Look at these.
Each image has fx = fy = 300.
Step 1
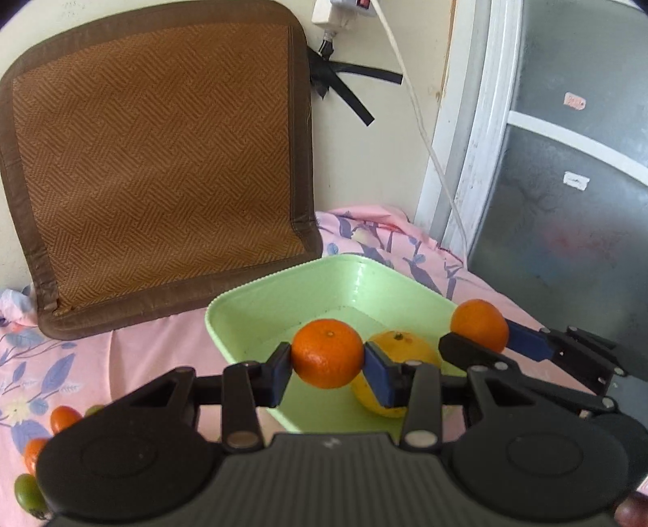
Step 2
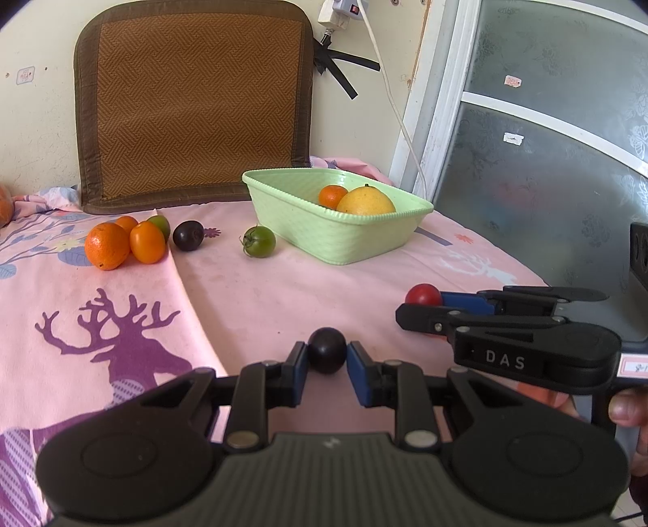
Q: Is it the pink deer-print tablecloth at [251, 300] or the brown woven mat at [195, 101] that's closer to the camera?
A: The pink deer-print tablecloth.
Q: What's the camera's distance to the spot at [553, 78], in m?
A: 0.338 meters.
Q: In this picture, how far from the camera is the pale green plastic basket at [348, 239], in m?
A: 0.253 meters.
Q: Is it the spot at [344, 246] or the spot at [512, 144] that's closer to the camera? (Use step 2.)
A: The spot at [344, 246].
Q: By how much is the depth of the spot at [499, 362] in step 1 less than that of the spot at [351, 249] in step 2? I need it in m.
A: 0.133 meters.
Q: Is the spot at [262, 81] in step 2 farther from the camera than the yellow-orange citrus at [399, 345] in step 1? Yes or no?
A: Yes.
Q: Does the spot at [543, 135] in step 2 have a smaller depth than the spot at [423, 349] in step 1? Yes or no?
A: No.
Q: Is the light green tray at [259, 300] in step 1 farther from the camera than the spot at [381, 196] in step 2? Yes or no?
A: No.
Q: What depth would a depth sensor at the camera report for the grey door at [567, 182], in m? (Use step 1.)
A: 0.322 meters.
